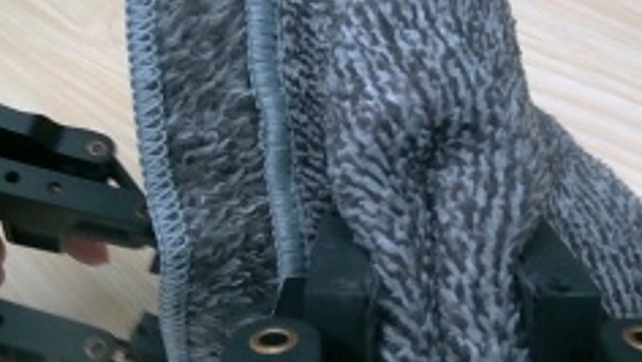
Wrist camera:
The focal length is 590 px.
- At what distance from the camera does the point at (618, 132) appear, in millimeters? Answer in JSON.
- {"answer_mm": 274}
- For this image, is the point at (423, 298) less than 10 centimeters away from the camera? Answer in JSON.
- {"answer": true}
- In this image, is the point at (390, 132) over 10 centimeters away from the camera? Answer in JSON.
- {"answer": false}
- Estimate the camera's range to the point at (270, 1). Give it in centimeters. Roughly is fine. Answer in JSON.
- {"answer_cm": 9}
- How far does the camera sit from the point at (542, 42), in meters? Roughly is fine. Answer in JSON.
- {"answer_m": 0.31}
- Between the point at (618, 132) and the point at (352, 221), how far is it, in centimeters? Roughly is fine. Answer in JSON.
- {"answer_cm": 24}
